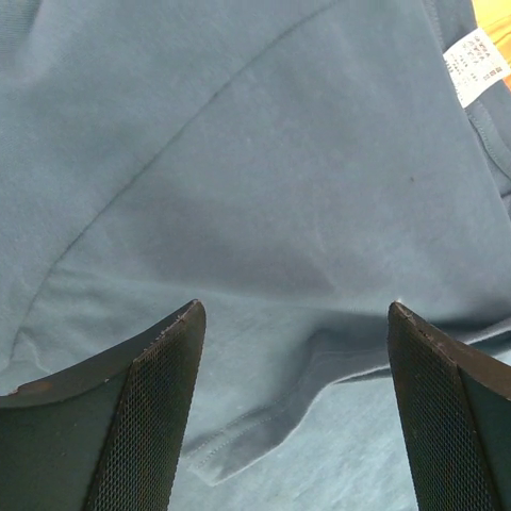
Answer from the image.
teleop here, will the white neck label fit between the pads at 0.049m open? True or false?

true

